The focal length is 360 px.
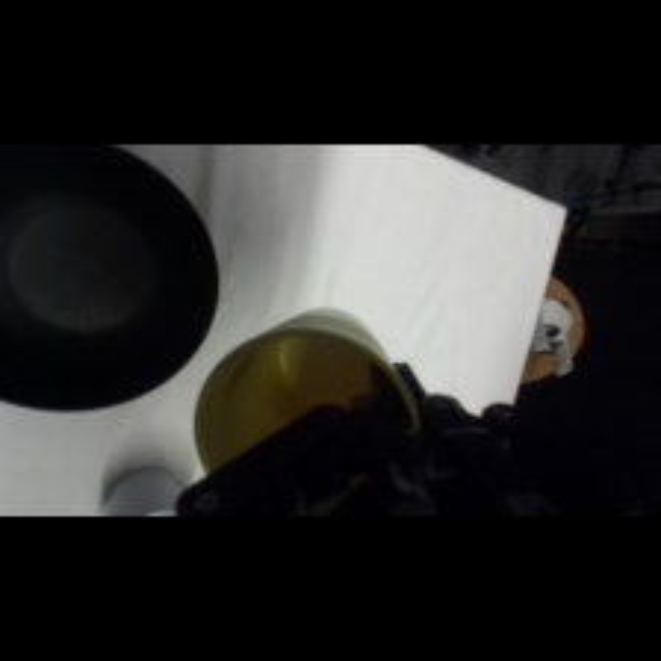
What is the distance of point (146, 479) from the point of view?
12.32 inches

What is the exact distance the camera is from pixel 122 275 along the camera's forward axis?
28.7 cm

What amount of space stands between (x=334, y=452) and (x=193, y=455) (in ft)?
0.956

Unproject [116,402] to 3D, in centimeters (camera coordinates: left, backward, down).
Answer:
(15.0, -24.9, 4.8)

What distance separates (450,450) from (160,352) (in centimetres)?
24.8

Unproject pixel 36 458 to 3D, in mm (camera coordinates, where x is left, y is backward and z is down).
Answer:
(236, -286, 99)

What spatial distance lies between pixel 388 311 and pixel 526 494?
364mm

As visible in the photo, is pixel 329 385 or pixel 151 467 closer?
pixel 329 385

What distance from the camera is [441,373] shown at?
0.504 metres

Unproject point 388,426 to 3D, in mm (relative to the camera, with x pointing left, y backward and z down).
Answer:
(-16, -100, 26)

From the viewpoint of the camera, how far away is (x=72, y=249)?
26.7 centimetres

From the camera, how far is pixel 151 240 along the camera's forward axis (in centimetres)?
28.9

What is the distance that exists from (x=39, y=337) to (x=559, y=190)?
198.8cm

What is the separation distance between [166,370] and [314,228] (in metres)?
0.197

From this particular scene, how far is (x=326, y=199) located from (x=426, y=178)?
13.8 cm

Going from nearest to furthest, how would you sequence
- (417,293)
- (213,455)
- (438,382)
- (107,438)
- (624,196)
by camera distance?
(213,455)
(107,438)
(417,293)
(438,382)
(624,196)

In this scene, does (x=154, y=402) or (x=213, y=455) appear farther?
(x=154, y=402)

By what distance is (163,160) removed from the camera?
11.27 inches

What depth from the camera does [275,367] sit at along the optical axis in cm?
19.0

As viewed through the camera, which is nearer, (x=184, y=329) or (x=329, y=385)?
(x=329, y=385)

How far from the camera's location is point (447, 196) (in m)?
0.441

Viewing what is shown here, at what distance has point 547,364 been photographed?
0.863 meters

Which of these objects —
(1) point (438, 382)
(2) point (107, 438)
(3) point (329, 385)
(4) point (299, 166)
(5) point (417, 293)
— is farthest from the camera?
(1) point (438, 382)
